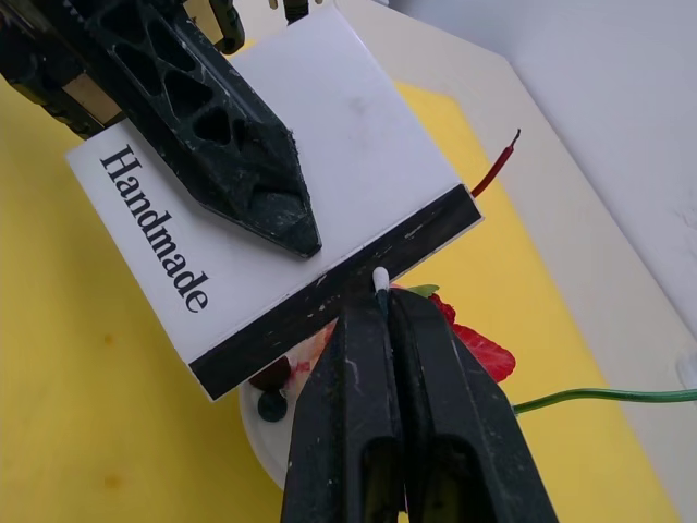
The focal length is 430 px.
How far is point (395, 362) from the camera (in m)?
0.076
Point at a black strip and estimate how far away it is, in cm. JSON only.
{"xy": [251, 349], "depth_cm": 10.9}
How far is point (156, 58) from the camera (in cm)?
10.2
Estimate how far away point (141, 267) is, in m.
0.110
